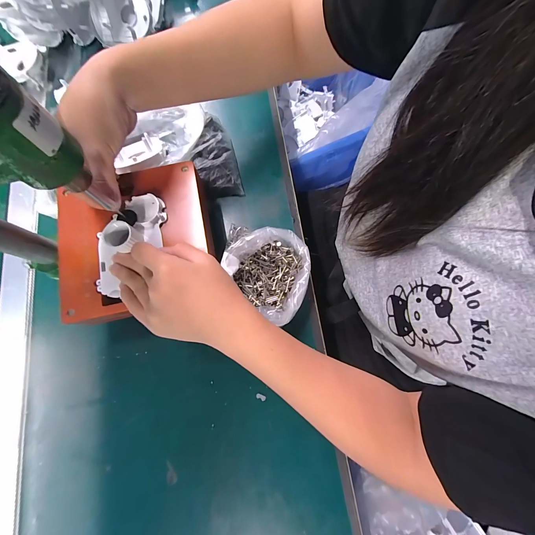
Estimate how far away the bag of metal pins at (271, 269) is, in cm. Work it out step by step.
Edges: (275, 227), (276, 325)
Real span ≈ 11.7 cm
Span in the image = √((276 − 275)² + (325 − 227)²) = 98 px
Focal length ≈ 260 px
Depth = focal length × real span ÷ span in the image = 260 × 11.7 ÷ 98 = 31.0 cm
